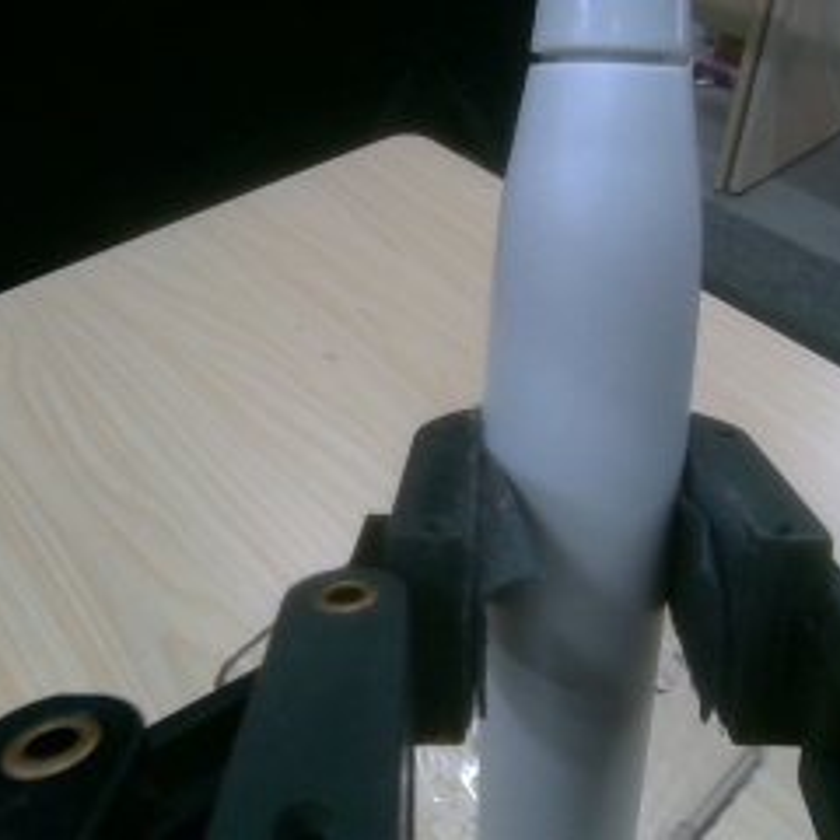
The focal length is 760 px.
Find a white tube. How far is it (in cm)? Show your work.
Pixel: (600, 222)
Opposite edges: (486, 444), (682, 461)
Apparent span = sqrt((682 - 486)**2 + (461 - 444)**2) = 197 px
Real span ~ 2.3 cm
Depth = focal length * real span / apparent span = 760 * 2.3 / 197 = 8.9 cm
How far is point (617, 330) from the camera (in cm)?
8.3
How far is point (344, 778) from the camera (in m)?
0.049
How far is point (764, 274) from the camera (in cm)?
140.7
